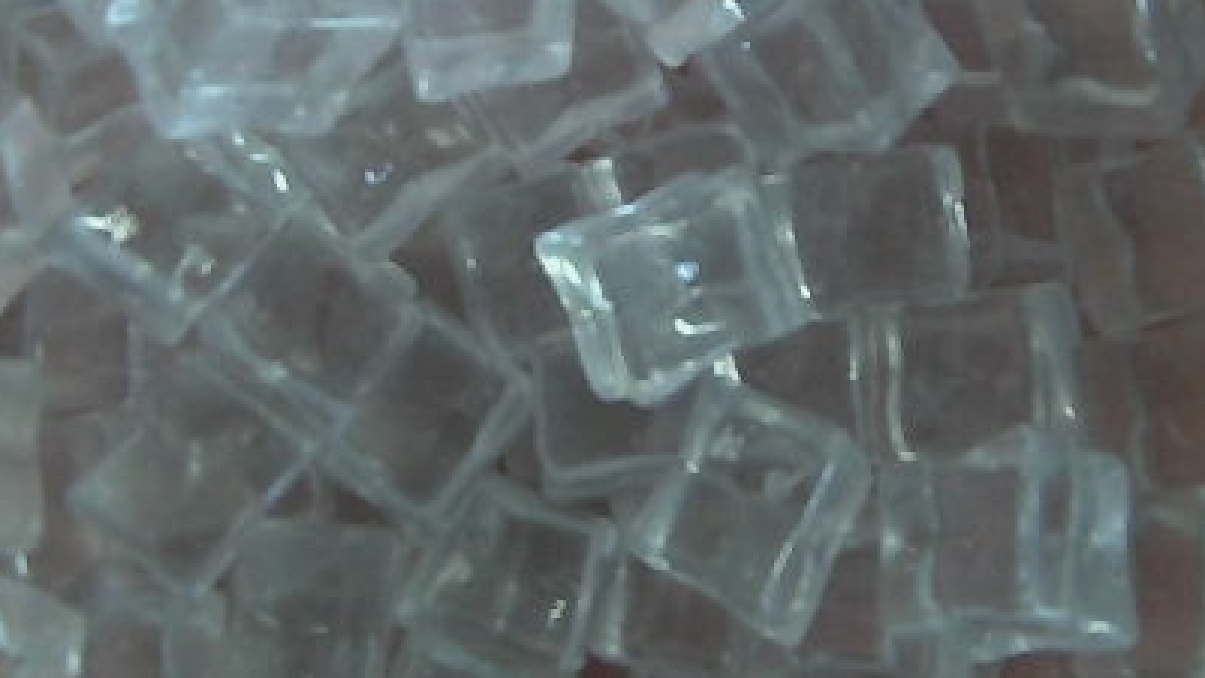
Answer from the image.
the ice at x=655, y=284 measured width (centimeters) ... 2
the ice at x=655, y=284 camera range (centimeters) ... 17
